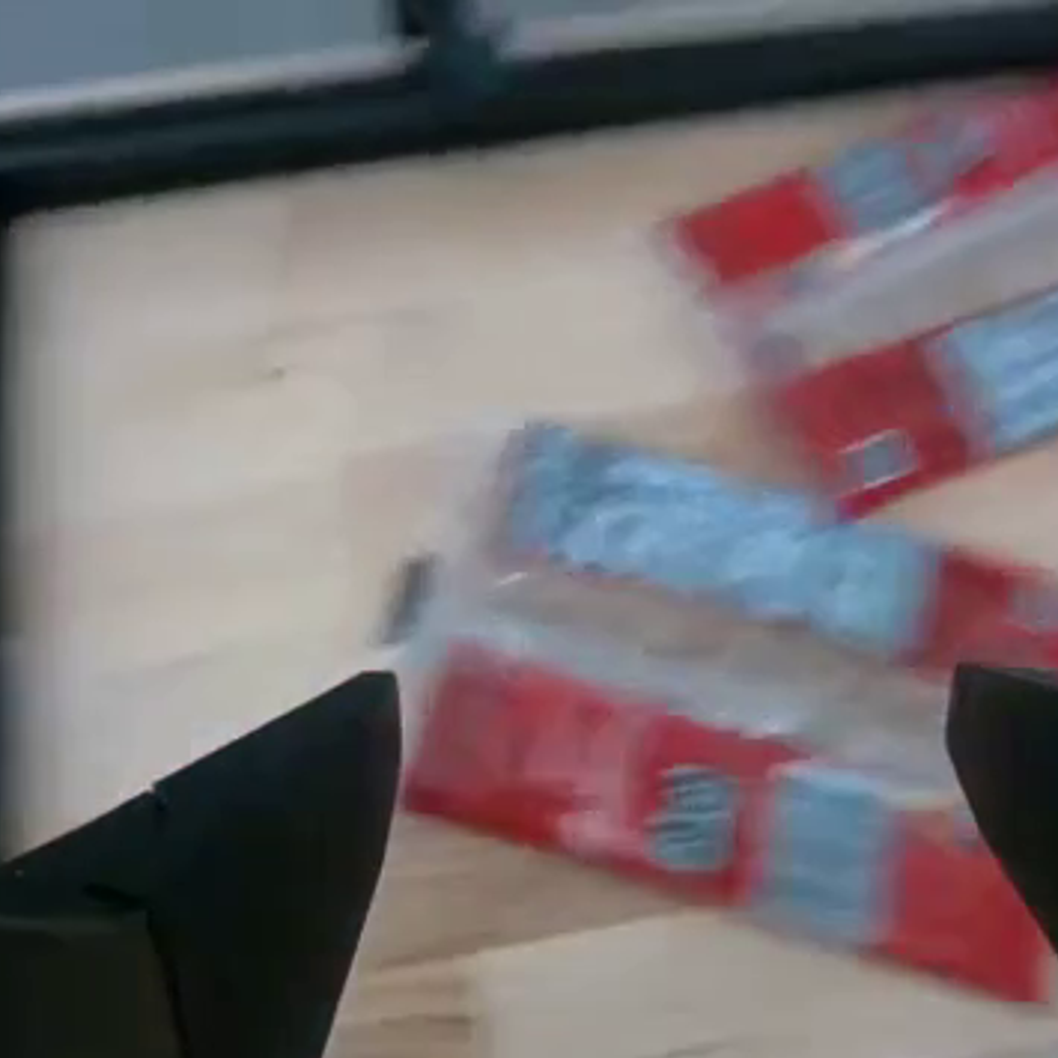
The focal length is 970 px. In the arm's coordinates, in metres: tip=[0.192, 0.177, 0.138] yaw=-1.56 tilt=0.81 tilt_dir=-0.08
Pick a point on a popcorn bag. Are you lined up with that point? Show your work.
Popcorn bag: pixel (737, 701)
Going straight down, the gripper lands at: (562, 885)
Gap right in the image ≈ 0.047 m
Gap up in the image ≈ 0.048 m
Image right, in the arm's axes = (cos(yaw), sin(yaw)) = (cos(-1.56), sin(-1.56)) = (0.011, -1.000)
Image up, in the arm's axes = (-sin(yaw), cos(yaw)) = (1.000, 0.011)
Move = gap right × image right + gap up × image up = 0.047 × (0.011, -1.000) + 0.048 × (1.000, 0.011) = (0.049, -0.046) m
New position = tip + move = (0.192, 0.177) + (0.049, -0.046) = (0.241, 0.131) m
Length of the move = √(0.049² + (-0.046)²) = 0.067 m
Lined up (within 0.02 m)? 0.067 ≥ 0.02, so no
